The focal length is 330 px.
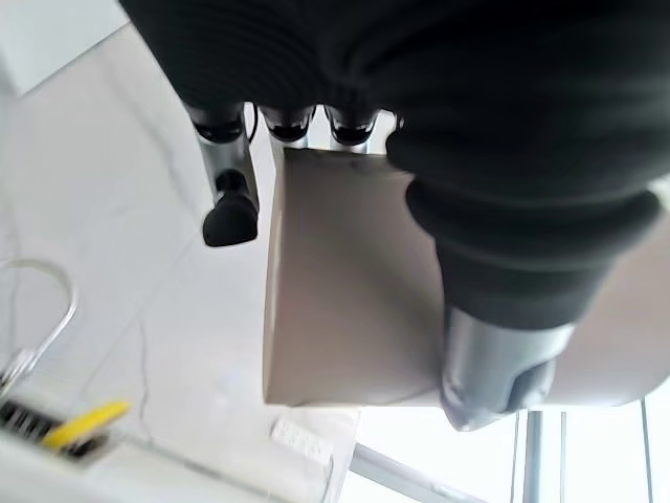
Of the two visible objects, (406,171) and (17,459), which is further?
(17,459)

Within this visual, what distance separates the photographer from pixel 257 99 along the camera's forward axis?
77mm

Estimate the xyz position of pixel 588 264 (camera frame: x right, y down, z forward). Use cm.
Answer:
(4.4, -0.1, 5.7)

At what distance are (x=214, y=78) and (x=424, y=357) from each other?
89 mm

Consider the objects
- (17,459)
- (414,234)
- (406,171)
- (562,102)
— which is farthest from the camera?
(17,459)

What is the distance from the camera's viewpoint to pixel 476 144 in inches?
2.01

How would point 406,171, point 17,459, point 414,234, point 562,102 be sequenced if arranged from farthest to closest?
point 17,459
point 414,234
point 406,171
point 562,102

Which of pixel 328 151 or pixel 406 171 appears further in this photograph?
pixel 328 151

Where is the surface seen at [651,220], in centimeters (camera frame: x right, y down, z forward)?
(5.2, -0.8, 5.4)

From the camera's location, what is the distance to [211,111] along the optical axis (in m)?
0.10

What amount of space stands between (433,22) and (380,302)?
6.5 cm

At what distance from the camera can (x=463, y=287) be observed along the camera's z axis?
0.222ft

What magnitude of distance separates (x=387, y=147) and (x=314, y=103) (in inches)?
0.97

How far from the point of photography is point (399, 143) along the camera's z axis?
0.06m

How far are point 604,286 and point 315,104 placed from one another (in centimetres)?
10.0

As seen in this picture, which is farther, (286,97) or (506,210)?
(286,97)

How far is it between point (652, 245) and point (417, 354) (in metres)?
0.08

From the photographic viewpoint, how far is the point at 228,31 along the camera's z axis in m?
0.06

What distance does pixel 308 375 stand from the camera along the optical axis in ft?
0.33

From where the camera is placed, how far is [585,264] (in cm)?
5.7

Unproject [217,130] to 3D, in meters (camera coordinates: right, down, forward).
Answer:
(-0.041, -0.048, 0.111)

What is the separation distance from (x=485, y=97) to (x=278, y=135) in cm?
9.5

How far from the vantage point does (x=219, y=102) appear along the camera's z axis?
8.2cm
